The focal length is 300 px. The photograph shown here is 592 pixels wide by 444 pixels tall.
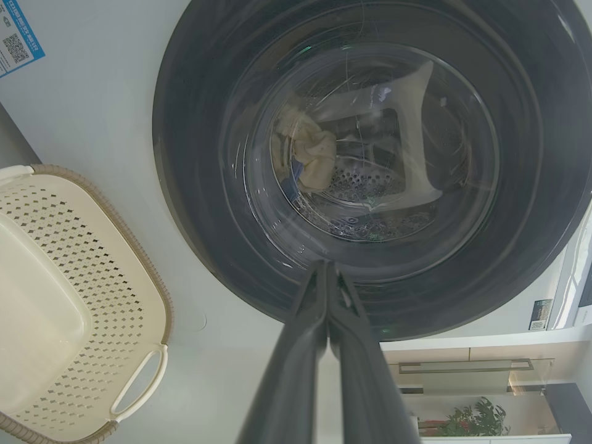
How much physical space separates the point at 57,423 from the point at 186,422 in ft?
1.553

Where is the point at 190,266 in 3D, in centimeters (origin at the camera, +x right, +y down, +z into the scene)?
(-16.3, 7.0, 47.9)

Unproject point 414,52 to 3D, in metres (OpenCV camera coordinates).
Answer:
(0.119, -0.171, 0.296)

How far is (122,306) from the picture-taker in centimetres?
44.7

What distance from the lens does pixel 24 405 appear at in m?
0.340

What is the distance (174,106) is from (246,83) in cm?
8.5

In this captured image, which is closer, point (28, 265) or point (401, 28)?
point (401, 28)

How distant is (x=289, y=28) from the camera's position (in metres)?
0.294

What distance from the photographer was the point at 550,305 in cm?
42.9

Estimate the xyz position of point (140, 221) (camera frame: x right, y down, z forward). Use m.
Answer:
(-0.224, 0.000, 0.452)

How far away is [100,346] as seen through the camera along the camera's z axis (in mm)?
421

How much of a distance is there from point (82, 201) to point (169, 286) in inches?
7.59

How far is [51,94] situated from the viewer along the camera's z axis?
14.97 inches

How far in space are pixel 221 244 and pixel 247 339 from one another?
22.7 cm

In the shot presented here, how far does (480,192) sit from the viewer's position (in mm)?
350

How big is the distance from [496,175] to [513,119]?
6.3 centimetres

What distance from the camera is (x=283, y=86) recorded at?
13.25 inches

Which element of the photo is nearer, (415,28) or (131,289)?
(415,28)

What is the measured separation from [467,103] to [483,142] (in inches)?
1.86

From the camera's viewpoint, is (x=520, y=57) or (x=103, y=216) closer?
(x=520, y=57)

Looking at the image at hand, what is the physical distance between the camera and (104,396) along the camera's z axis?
0.358m
